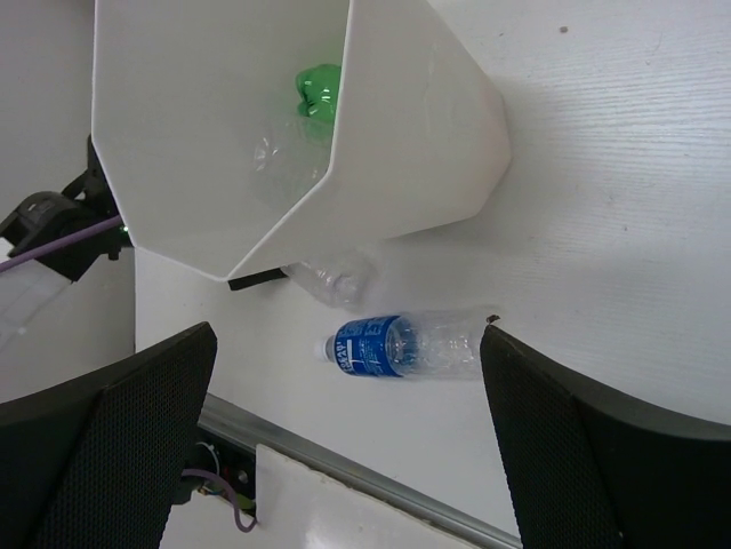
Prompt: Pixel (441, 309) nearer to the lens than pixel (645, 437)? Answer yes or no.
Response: no

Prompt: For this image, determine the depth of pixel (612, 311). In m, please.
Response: 0.380 m.

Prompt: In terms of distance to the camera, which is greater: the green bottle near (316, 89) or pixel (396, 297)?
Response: Pixel (396, 297) is further.

